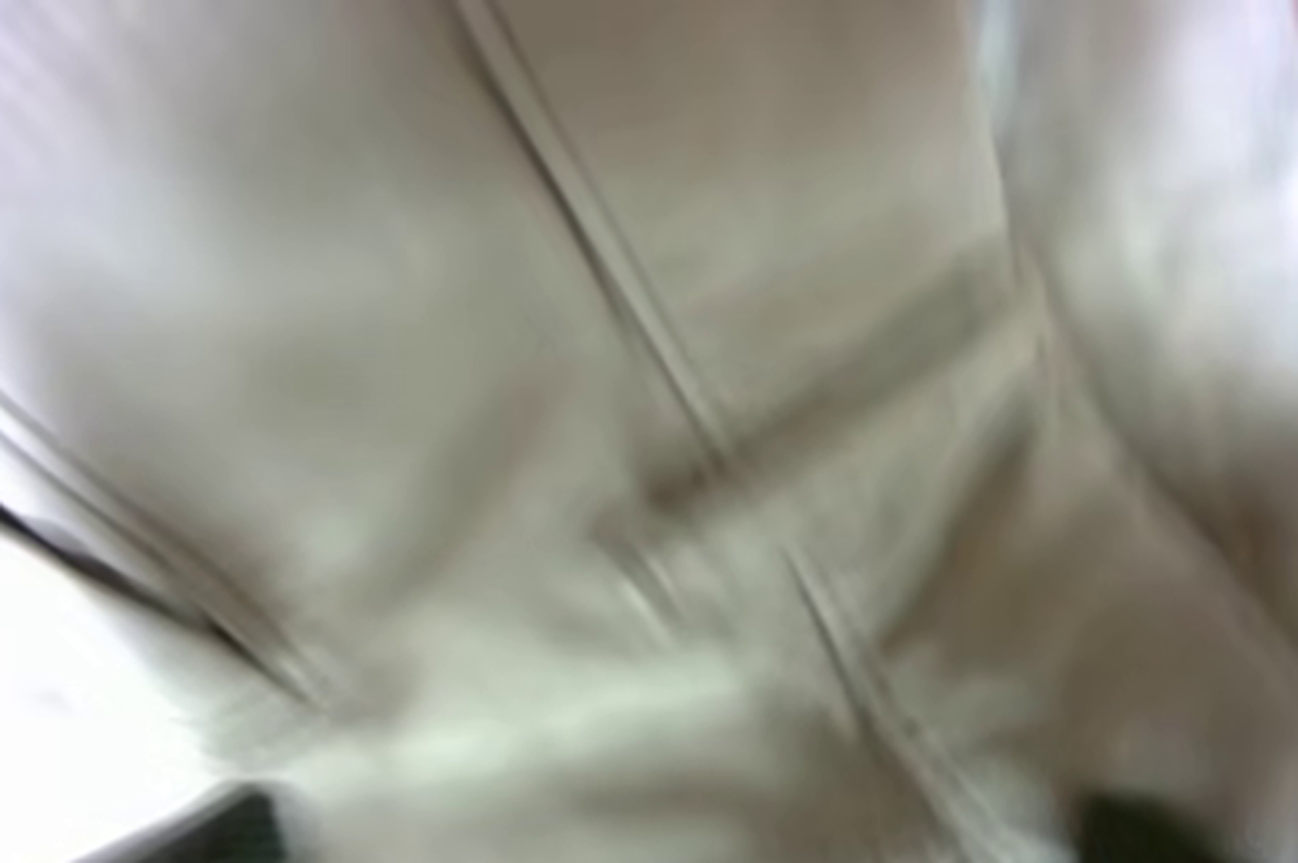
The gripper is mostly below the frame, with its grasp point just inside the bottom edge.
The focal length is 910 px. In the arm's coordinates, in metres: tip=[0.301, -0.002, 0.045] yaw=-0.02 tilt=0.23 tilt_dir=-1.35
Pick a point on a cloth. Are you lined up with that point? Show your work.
Cloth: at (727, 390)
Spot straight below the gripper: (660, 519)
Offset right in the image ≈ 0.009 m
Offset up in the image ≈ 0.022 m
Image right, in the arm's axes = (cos(yaw), sin(yaw)) = (cos(-0.02), sin(-0.02)) = (1.000, -0.020)
Image up, in the arm's axes = (-sin(yaw), cos(yaw)) = (0.020, 1.000)
Move = offset right × image right + offset up × image up = 0.009 × (1.000, -0.020) + 0.022 × (0.020, 1.000) = (0.009, 0.022) m
Goal = tip + move = (0.301, -0.002) + (0.009, 0.022) = (0.310, 0.020) m
Length of the move = √(0.009² + 0.022²) = 0.024 m
Lined up (within 0.02 m)? 0.024 ≥ 0.02, so no
